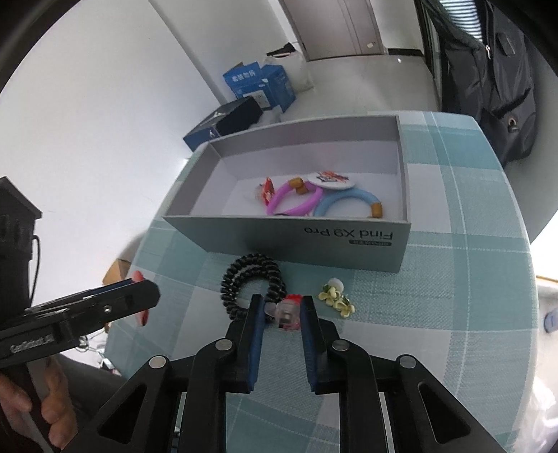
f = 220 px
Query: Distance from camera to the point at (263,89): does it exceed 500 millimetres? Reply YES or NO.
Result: YES.
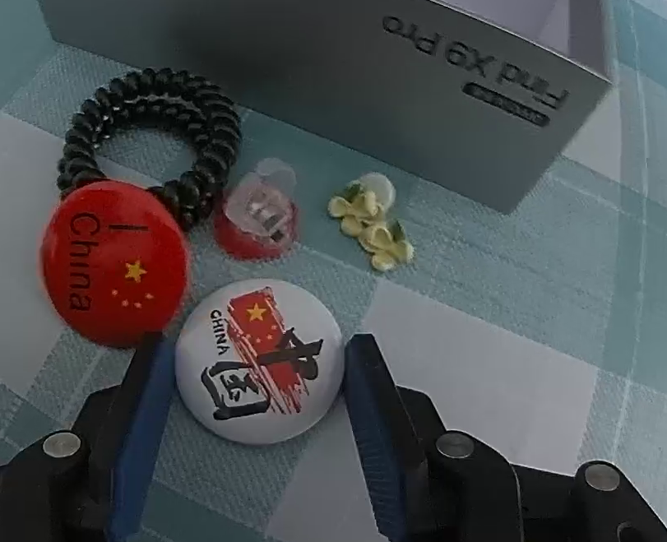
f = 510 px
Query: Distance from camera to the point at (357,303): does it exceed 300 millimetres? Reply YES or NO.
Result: NO.
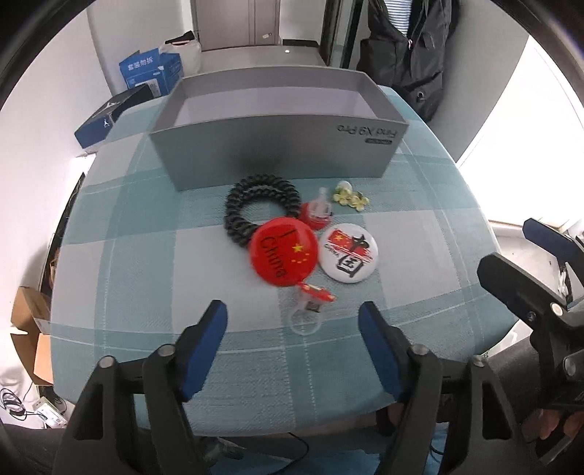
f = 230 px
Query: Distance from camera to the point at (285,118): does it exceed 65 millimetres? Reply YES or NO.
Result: YES.
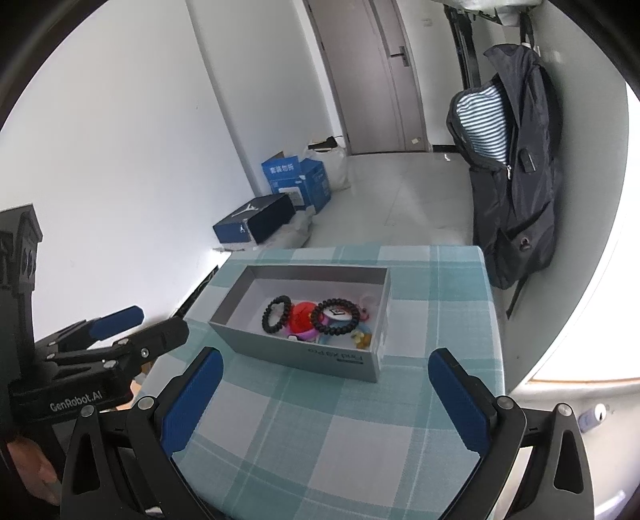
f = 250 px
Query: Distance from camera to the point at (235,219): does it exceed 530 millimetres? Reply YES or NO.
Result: YES.
